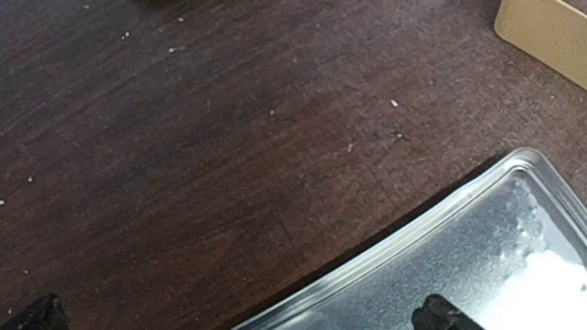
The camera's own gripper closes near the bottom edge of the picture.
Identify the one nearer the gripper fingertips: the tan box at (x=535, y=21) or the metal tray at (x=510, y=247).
metal tray

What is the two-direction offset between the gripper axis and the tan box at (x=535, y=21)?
0.180 m right, then 0.050 m up

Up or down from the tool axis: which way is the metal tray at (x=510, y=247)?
down

